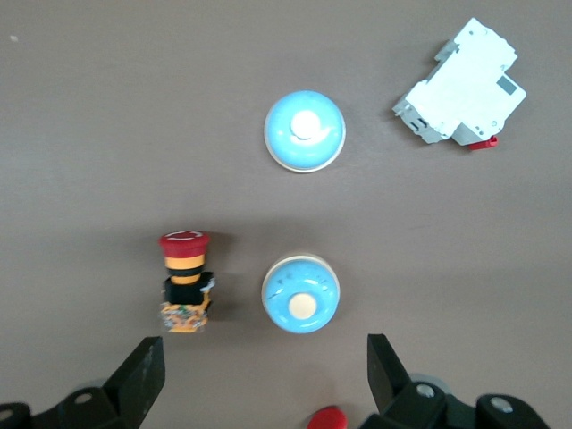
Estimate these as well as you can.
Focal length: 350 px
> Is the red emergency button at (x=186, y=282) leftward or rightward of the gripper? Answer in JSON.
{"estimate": "left"}
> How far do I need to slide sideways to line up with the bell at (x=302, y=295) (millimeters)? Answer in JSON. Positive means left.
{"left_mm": -23}
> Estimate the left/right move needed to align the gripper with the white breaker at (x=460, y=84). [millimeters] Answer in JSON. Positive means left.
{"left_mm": -135}
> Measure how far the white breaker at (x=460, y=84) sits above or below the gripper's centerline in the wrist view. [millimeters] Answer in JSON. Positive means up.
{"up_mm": 143}
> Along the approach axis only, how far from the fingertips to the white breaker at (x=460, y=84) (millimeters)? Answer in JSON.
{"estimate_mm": 97}
